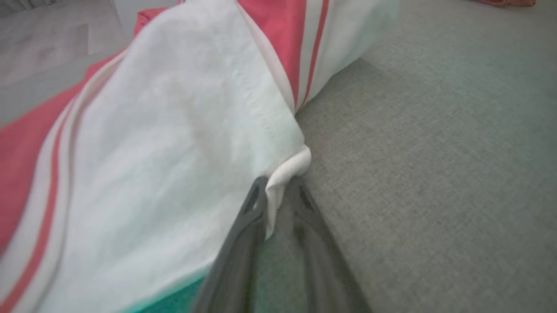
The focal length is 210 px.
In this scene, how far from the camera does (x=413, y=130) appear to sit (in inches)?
4.97

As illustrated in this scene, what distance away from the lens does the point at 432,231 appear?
0.310 ft

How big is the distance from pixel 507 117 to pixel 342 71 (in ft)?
0.38

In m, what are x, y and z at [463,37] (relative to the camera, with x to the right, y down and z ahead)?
(0.182, -0.127, 0.199)

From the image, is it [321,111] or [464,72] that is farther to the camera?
[464,72]

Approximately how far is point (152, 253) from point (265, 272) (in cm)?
4.8

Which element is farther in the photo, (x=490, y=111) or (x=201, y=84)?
(x=490, y=111)

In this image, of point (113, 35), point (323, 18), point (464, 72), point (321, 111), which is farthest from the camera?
point (113, 35)

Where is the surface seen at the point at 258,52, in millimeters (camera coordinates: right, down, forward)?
(-10, -55, 103)

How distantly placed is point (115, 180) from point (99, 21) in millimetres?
2170

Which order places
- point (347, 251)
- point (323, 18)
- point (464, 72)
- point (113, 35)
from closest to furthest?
point (347, 251), point (323, 18), point (464, 72), point (113, 35)

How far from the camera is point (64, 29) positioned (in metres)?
1.45

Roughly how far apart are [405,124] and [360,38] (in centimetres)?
5.9

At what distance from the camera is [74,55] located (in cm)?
113.9

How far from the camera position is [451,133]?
0.413 feet

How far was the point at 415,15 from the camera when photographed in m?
0.23

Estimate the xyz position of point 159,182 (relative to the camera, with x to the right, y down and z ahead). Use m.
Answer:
(-0.051, 0.007, 0.091)

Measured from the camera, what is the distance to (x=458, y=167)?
113 mm

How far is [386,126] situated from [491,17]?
0.28 m

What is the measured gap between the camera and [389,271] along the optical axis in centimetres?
8.6

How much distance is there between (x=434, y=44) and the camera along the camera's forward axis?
0.19m

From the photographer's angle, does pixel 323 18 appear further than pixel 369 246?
Yes

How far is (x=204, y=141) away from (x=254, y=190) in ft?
0.11
